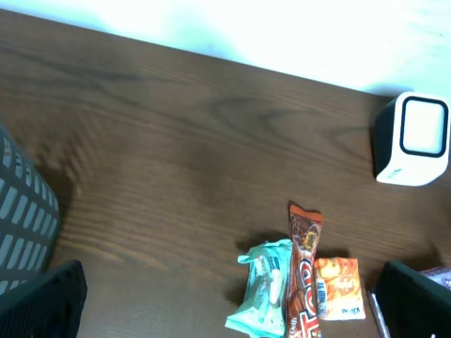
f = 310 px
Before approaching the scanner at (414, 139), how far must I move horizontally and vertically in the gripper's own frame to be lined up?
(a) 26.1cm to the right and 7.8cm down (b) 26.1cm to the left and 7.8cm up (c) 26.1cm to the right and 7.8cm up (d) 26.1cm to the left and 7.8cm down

(a) 26.1cm to the right and 7.8cm down

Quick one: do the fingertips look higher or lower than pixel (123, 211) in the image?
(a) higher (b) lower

(b) lower

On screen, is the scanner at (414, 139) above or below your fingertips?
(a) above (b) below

(a) above

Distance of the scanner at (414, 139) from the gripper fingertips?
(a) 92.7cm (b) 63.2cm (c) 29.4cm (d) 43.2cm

(d) 43.2cm

